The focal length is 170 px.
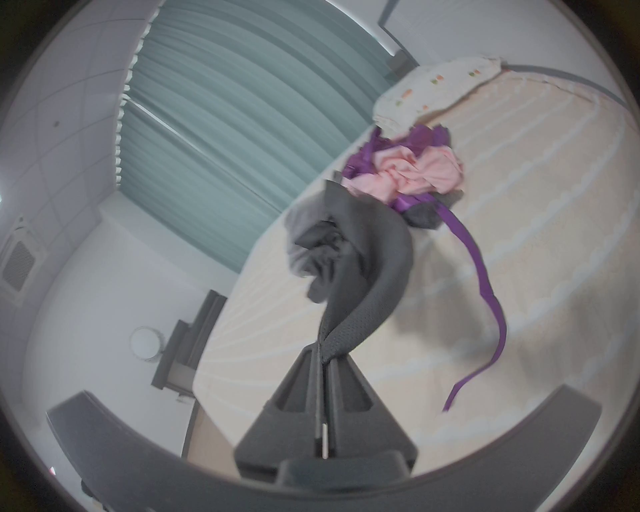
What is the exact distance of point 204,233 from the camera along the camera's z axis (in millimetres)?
2218

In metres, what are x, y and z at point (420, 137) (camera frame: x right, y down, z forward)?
(0.179, -0.210, 0.242)

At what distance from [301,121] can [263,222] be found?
117.5 cm

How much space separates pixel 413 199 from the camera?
27.5 centimetres

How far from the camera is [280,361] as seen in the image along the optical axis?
0.34 metres

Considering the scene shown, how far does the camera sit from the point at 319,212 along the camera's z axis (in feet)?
1.46

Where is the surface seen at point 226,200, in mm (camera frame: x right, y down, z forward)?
(-1074, -637, 1790)

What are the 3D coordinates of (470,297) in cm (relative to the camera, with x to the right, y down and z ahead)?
(16.0, 4.3, 14.4)

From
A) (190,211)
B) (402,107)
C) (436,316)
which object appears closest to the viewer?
(436,316)

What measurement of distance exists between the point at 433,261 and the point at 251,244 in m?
2.33

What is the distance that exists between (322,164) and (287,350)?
4.857 feet

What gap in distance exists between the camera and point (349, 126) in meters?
1.17

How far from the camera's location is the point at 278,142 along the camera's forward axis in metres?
1.31

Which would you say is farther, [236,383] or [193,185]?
[193,185]

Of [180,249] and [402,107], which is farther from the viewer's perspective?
[180,249]

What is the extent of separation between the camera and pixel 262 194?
5.563 feet

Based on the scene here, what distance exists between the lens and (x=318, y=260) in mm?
362

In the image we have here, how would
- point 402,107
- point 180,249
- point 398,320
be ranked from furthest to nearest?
point 180,249 → point 402,107 → point 398,320

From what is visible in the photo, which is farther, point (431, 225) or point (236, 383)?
point (236, 383)

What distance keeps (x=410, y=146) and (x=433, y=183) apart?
3.22 inches

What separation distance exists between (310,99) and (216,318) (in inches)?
113.30

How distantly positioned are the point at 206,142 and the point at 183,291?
2208mm

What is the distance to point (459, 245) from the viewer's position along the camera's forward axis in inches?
7.19
